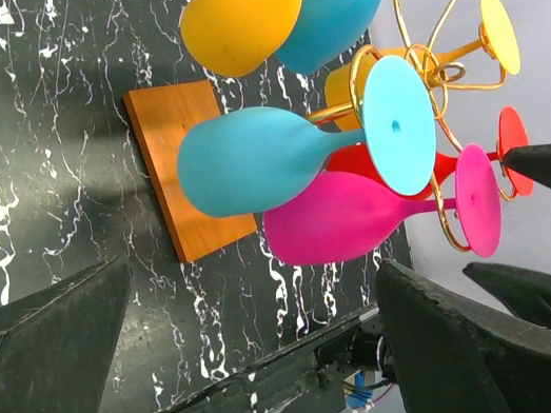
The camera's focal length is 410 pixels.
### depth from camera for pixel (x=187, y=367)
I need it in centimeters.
49.1 cm

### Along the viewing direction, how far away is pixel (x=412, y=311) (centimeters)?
11.4 cm

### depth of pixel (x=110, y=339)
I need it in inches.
5.0 in

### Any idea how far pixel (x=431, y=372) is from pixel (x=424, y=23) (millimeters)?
874 mm

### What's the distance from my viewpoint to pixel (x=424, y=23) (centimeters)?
83.2 cm

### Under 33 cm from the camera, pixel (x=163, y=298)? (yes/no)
No

